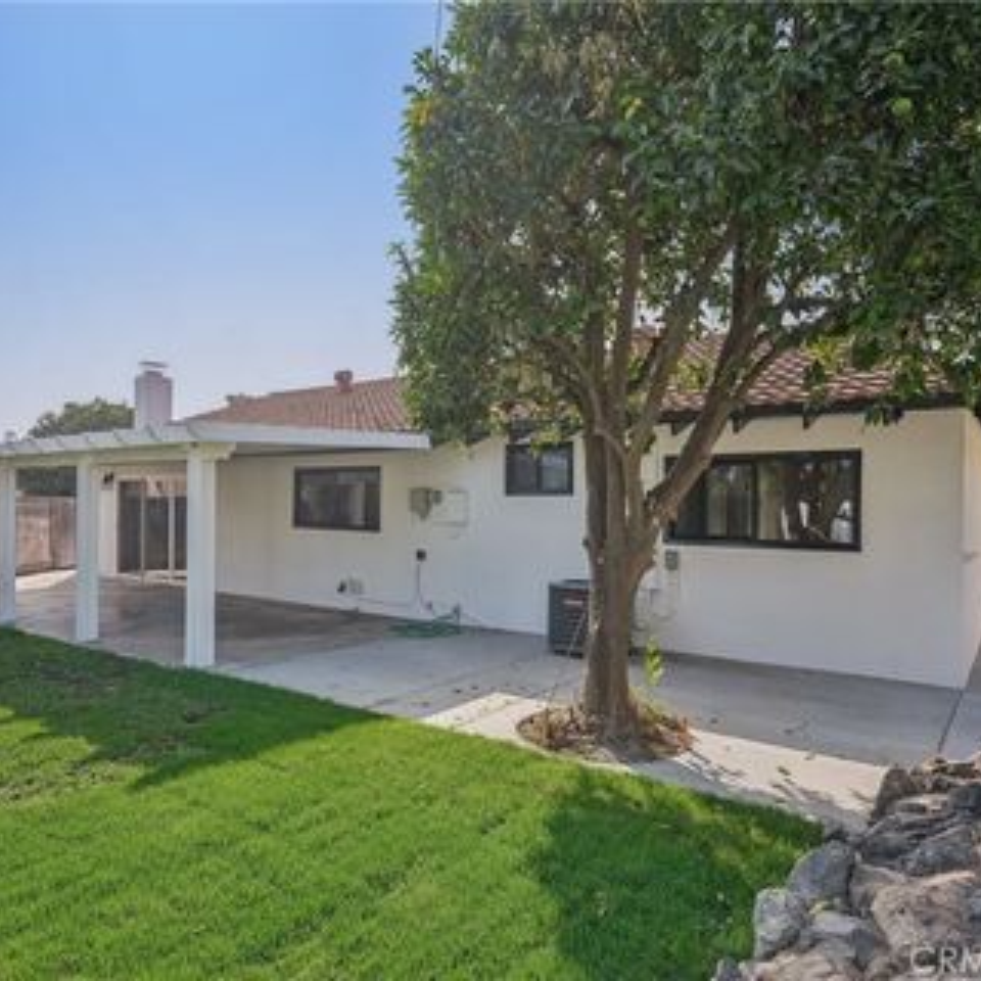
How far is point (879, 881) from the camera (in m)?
3.316
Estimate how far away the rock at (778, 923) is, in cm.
324.0
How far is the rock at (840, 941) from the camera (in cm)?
292.6
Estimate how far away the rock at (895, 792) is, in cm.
438.7
